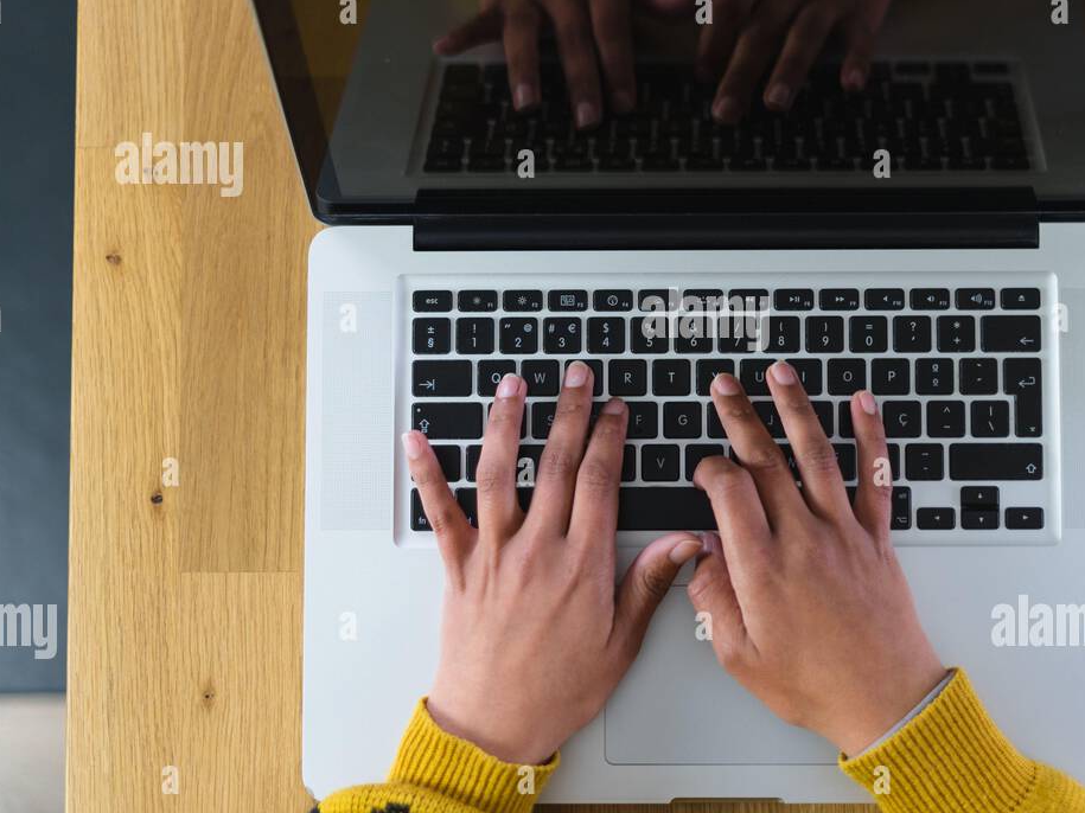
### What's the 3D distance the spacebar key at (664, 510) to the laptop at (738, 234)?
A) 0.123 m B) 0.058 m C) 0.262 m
A

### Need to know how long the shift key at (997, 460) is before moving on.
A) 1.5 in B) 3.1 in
A

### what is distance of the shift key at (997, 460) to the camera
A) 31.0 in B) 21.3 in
B

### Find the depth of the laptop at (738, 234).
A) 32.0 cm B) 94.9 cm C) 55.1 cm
C

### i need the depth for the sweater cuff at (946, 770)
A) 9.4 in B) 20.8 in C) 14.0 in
B

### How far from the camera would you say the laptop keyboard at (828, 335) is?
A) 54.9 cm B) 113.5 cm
A

